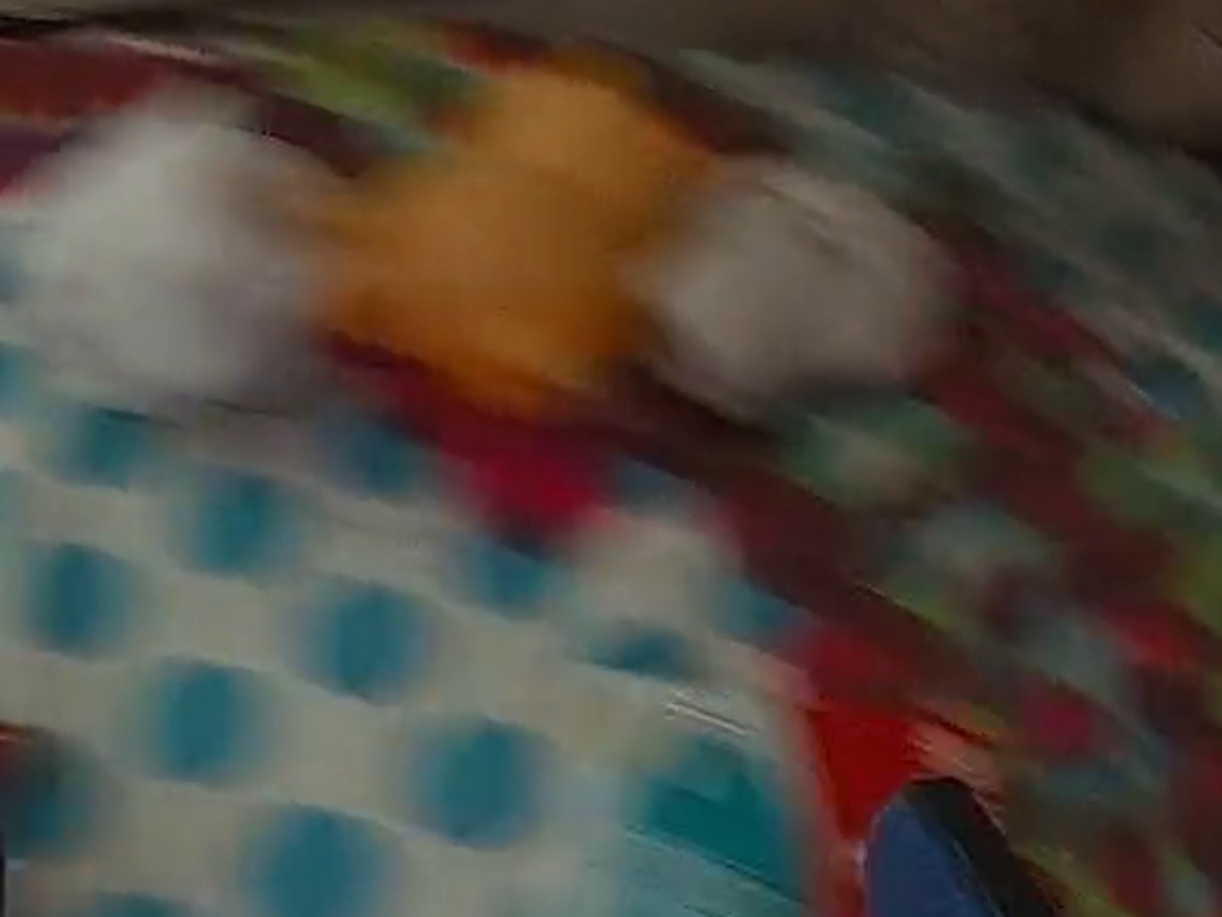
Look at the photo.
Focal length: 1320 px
> the orange plush toy how wide
In meters, please.
0.054 m
> What's the depth to the orange plush toy, in meters?
0.245 m
